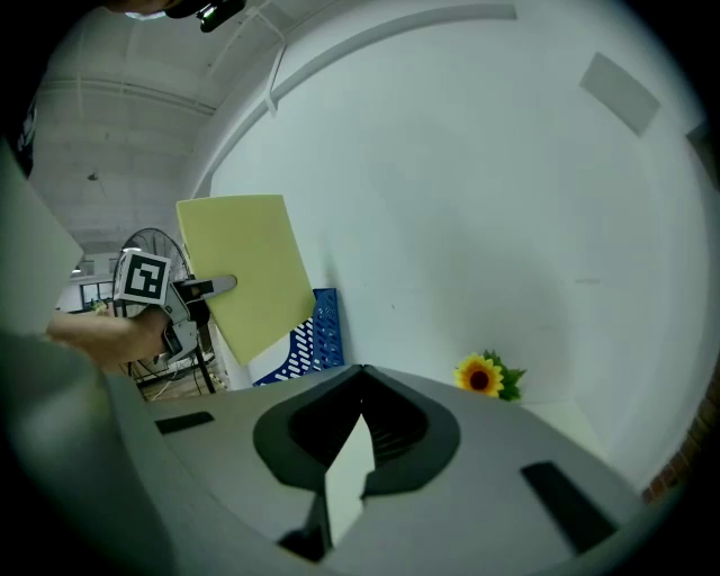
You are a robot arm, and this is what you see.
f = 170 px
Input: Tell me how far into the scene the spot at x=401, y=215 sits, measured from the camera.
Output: 393 mm
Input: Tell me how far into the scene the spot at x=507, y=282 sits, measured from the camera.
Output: 295 mm
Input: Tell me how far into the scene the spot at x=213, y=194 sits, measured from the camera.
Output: 1052 mm
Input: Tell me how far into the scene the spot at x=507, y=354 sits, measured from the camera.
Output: 299 mm
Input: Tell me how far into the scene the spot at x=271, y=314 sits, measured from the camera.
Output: 342 mm
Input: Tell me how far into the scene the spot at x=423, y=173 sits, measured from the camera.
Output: 355 mm
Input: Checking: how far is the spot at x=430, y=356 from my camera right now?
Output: 387 mm
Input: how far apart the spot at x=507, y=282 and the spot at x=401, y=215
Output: 287 mm
